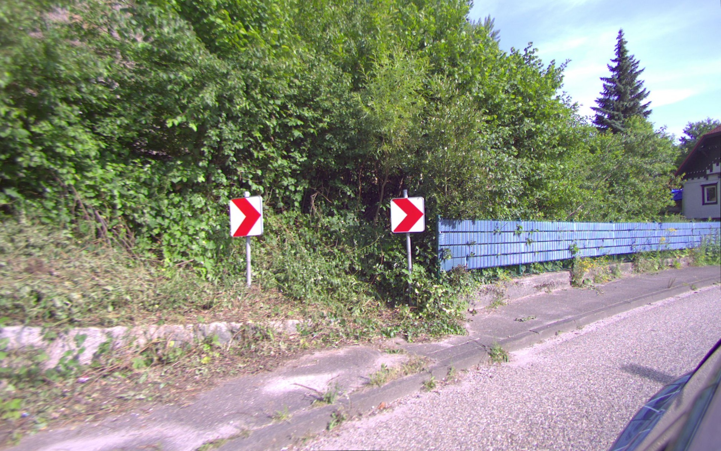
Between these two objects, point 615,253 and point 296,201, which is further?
point 615,253

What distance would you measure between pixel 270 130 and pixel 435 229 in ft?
9.68

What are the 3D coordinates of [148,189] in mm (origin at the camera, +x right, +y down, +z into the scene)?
(-2694, -395, 4849)

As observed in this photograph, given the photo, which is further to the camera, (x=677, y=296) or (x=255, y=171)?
(x=677, y=296)

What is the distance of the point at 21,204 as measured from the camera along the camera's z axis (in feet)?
12.6

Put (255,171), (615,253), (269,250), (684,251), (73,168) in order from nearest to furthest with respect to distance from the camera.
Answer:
(73,168), (255,171), (269,250), (615,253), (684,251)

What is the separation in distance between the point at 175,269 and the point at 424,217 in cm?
347

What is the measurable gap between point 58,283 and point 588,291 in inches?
320

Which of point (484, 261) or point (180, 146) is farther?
point (484, 261)

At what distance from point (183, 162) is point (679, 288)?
31.4 feet

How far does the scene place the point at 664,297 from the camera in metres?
7.04

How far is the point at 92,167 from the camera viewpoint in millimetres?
4330

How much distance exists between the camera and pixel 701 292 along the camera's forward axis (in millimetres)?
7584

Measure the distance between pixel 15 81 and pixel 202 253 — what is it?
2632mm

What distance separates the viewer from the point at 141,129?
15.6 ft

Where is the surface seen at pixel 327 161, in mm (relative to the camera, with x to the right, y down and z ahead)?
(-487, -976, 6357)

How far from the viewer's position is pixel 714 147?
28.8 metres

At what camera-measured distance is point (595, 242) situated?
8.98 m

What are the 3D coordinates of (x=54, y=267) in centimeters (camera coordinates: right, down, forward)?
(-284, 42, 351)

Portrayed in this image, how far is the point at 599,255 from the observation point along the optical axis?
952 centimetres

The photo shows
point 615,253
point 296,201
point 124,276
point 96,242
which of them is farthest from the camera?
point 615,253

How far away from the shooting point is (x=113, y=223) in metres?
4.31

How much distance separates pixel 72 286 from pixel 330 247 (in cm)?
428
